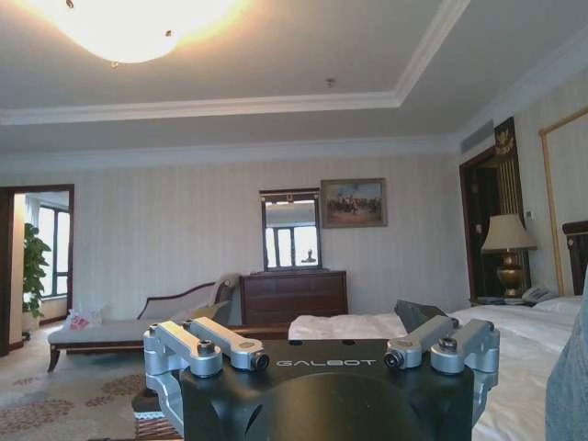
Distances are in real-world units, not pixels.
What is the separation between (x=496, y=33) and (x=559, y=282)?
6.503 ft

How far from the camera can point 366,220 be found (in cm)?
453.2

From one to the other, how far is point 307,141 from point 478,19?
244.2 cm

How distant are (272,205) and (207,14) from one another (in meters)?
2.71

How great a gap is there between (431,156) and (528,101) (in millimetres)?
1514

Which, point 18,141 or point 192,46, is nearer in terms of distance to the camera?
point 192,46

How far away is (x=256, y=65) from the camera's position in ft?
9.78

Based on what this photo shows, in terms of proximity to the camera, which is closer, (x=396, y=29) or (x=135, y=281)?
(x=396, y=29)

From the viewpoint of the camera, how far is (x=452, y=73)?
3.06 meters

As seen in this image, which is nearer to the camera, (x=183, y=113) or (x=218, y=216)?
(x=183, y=113)

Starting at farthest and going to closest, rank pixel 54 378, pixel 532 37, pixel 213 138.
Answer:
pixel 213 138
pixel 54 378
pixel 532 37

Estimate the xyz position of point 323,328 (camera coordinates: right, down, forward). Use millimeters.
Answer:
(179, 625, 2198)

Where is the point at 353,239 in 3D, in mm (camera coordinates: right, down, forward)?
(733, 172, 4515)

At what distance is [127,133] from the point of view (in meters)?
3.96

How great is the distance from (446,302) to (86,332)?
4059mm

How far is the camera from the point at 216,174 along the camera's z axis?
14.963ft

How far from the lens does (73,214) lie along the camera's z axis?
446.8 centimetres

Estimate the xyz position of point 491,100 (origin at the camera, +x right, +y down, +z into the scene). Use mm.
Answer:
(1997, -1263, 3624)

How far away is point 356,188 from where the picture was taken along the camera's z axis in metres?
4.57

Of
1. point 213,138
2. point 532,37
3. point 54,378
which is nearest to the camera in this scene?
point 532,37

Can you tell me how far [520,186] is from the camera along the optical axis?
10.961 feet

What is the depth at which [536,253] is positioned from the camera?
3171 millimetres

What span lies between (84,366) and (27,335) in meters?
2.02
